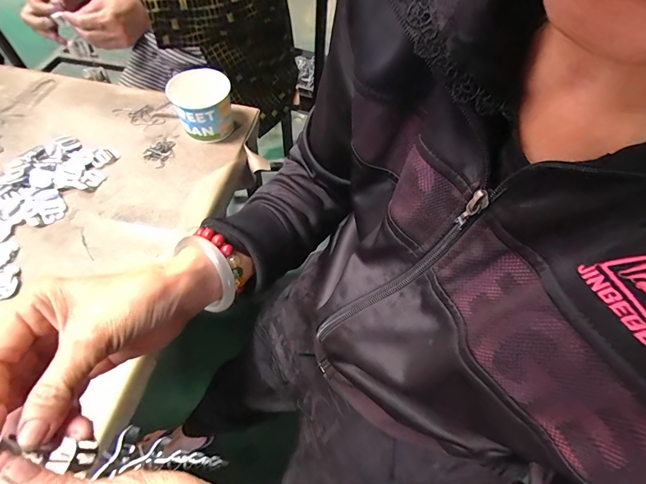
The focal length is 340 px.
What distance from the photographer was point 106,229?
452 millimetres

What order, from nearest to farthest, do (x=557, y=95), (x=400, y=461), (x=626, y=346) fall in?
(x=626, y=346) < (x=557, y=95) < (x=400, y=461)

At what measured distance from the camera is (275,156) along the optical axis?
163.2 cm

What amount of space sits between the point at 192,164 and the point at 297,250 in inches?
11.79

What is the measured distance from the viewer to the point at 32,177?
1.579ft

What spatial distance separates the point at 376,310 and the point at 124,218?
389mm

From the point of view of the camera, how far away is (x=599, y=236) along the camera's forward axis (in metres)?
0.14

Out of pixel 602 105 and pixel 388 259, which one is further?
pixel 388 259

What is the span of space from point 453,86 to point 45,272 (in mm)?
488

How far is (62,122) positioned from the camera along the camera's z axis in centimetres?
54.7

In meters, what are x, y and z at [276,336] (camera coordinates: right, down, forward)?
(-0.068, 0.138, 0.496)

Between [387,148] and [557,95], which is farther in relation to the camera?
[387,148]

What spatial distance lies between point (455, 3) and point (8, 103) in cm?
73.6

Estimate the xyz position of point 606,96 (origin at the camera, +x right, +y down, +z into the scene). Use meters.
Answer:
(0.115, -0.059, 0.138)

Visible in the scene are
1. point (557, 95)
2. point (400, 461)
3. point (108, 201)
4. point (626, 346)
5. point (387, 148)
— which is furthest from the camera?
point (108, 201)

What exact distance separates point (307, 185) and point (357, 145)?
0.10 meters

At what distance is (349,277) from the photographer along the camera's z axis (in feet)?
0.84

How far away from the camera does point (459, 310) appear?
0.646 feet

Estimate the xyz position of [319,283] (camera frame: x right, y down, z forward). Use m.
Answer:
(-0.005, 0.056, 0.456)

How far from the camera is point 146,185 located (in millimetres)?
501

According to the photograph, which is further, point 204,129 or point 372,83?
point 204,129

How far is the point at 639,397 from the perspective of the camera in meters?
0.12

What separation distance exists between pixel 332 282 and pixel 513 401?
6.41 inches
